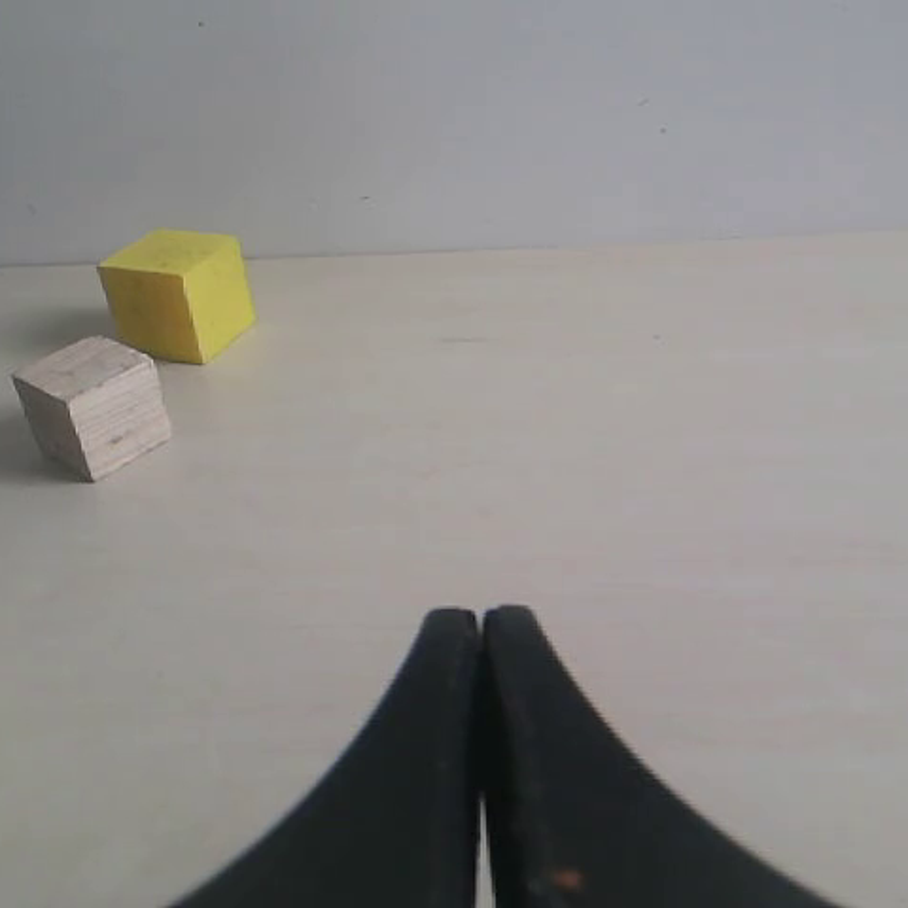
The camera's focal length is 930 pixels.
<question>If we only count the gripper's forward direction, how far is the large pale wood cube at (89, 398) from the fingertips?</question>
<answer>33.2 cm</answer>
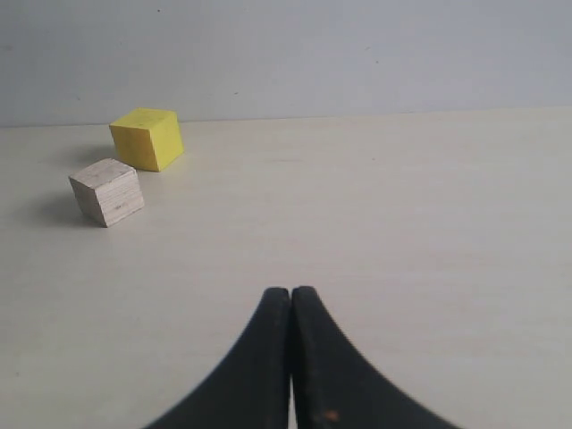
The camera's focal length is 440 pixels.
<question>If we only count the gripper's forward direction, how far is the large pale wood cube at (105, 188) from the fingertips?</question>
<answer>33.2 cm</answer>
